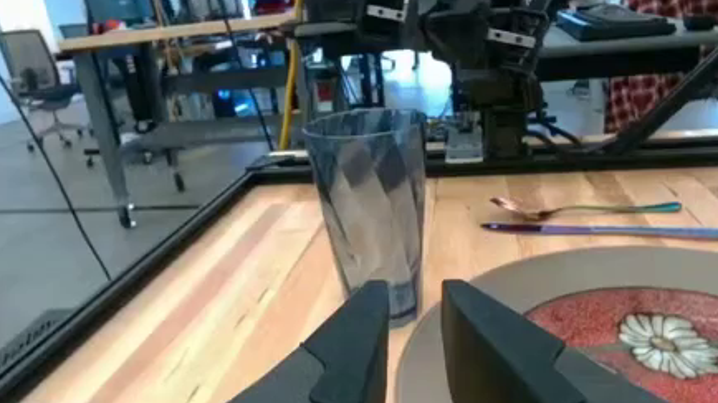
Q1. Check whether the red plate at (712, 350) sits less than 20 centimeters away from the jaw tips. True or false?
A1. false

